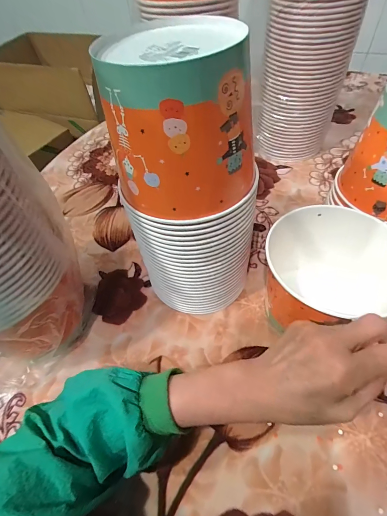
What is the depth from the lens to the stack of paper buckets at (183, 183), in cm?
34.3
